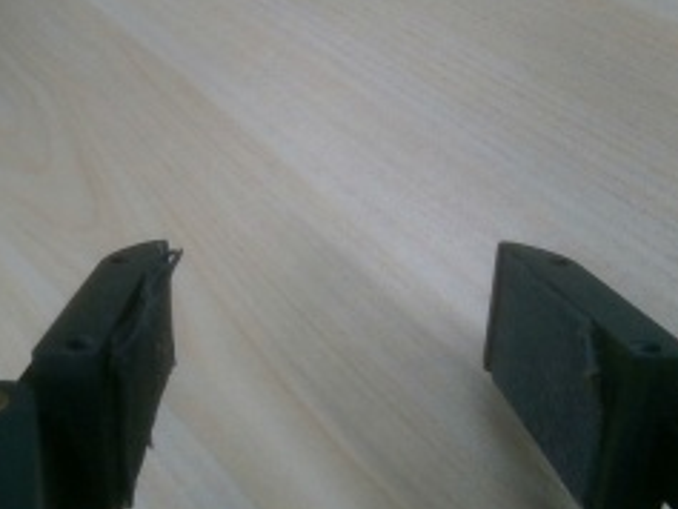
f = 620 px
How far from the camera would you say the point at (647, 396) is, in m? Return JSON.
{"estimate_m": 0.073}
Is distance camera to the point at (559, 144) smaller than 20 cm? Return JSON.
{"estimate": true}
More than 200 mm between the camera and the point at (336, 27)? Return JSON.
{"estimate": false}
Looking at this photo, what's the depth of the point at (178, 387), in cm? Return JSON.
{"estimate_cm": 13.9}
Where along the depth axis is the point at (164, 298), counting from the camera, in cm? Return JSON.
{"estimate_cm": 8.9}
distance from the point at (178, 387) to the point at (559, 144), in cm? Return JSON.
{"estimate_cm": 10.1}
